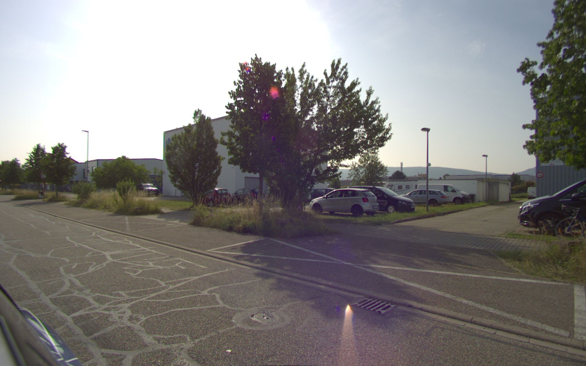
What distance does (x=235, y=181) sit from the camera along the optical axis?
33.7m

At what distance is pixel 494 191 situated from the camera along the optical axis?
116 ft

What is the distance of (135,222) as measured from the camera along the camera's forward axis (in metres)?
14.5

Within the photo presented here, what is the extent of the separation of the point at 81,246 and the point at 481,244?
35.1 feet

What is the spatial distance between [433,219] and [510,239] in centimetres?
730

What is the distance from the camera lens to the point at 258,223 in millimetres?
10197

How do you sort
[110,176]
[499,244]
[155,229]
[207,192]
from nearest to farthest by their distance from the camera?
[499,244] < [155,229] < [207,192] < [110,176]

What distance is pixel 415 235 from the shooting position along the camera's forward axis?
31.3 feet

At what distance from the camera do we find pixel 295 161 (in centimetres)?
1288

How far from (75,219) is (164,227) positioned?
778 centimetres

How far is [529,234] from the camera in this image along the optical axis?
9.90 meters

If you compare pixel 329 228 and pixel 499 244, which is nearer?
pixel 499 244

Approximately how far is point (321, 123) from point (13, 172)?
6433 centimetres

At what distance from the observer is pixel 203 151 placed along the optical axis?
68.8 ft

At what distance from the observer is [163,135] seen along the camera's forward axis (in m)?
45.4

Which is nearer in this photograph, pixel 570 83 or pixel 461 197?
pixel 570 83

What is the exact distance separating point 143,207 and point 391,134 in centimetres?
1415

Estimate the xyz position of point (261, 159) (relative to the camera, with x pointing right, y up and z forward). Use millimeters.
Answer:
(-912, 768, 10422)

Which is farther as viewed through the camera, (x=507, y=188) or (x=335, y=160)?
(x=507, y=188)

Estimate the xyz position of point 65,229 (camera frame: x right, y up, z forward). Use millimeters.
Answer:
(-9037, -1867, 12356)

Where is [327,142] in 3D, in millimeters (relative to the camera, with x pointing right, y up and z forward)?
(1613, 1568, 12531)

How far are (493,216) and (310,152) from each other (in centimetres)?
1148

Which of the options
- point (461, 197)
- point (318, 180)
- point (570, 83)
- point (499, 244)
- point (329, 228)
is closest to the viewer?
point (570, 83)
